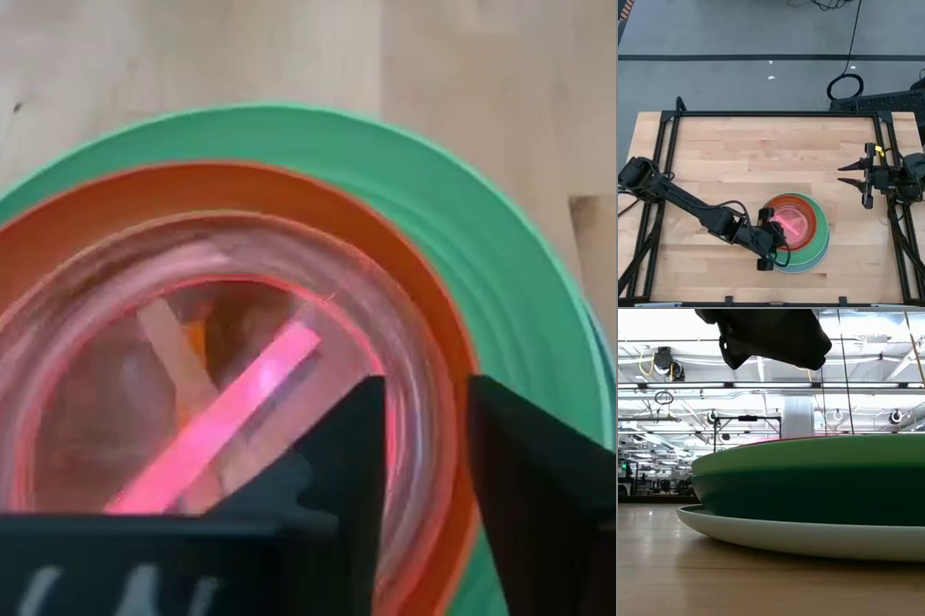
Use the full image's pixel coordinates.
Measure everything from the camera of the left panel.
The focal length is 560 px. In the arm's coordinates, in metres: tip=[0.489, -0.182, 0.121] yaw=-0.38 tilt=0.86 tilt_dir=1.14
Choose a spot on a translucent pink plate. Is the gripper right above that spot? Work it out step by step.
Translucent pink plate: at (147, 370)
Where the gripper would land: (399, 478)
Gap right in the picture ≈ -0.086 m
Gap up in the picture ≈ 0.040 m
Picture right, in the arm's axes = (cos(yaw), sin(yaw)) = (cos(-0.38), sin(-0.38)) = (0.929, -0.371)
Picture up, in the arm's axes = (-sin(yaw), cos(yaw)) = (0.371, 0.929)
Move = gap right * picture right + gap up * picture up = -0.086 * (0.929, -0.371) + 0.040 * (0.371, 0.929) = (-0.065, 0.069) m
Goal = tip + move = (0.489, -0.182) + (-0.065, 0.069) = (0.424, -0.113) m
Distance to move = sqrt((-0.065)^2 + 0.069^2) = 0.095 m
Lined up (within 0.02 m)? 0.095 >= 0.02, so no
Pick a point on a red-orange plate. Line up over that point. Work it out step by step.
Red-orange plate: at (79, 204)
Where the gripper would land: (399, 478)
Gap right in the picture ≈ -0.115 m
Gap up in the picture ≈ 0.096 m
Picture right, in the arm's axes = (cos(yaw), sin(yaw)) = (cos(-0.38), sin(-0.38)) = (0.929, -0.371)
Picture up, in the arm's axes = (-sin(yaw), cos(yaw)) = (0.371, 0.929)
Move = gap right * picture right + gap up * picture up = -0.115 * (0.929, -0.371) + 0.096 * (0.371, 0.929) = (-0.071, 0.132) m
Goal = tip + move = (0.489, -0.182) + (-0.071, 0.132) = (0.418, -0.050) m
Distance to move = sqrt((-0.071)^2 + 0.132^2) = 0.150 m
Lined up before moving (within 0.02 m)? 0.150 >= 0.02, so no
